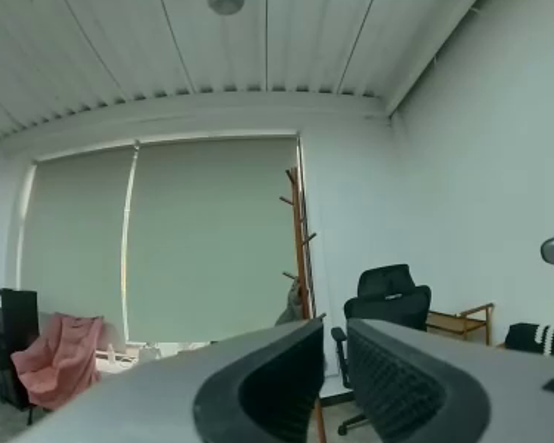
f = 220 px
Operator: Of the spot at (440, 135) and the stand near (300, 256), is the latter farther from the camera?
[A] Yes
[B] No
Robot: [B]
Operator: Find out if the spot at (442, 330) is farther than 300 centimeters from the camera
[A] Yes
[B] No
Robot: [B]
